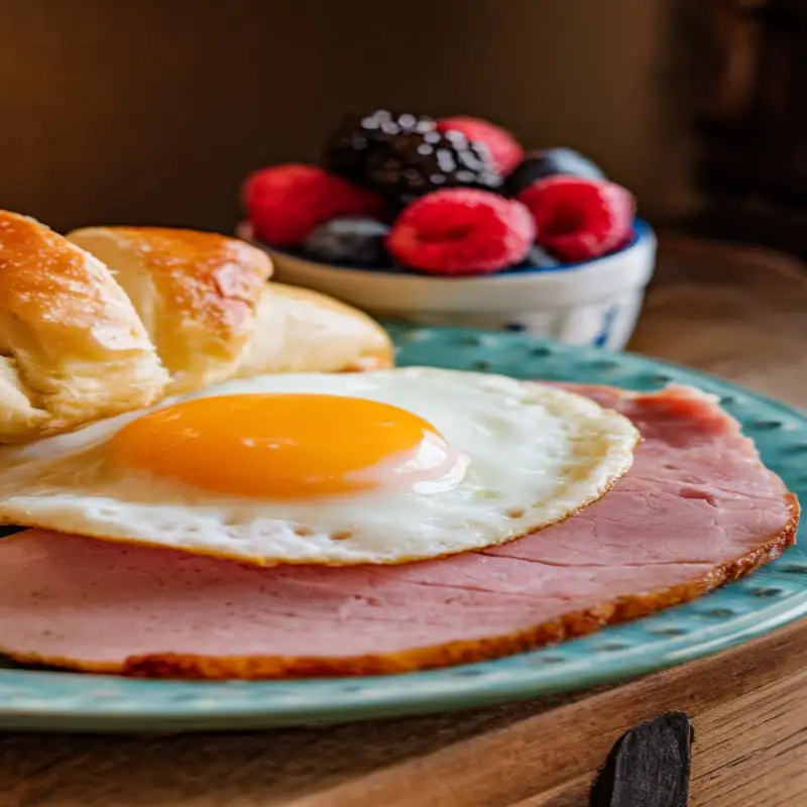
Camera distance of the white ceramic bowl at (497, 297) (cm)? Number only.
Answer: 39.8
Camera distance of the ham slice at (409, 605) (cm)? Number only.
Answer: 27.3
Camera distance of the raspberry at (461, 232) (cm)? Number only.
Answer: 39.9
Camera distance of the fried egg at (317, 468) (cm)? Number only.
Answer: 29.6
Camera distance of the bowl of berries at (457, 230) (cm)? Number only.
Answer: 39.9
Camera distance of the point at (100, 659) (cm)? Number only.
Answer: 26.5
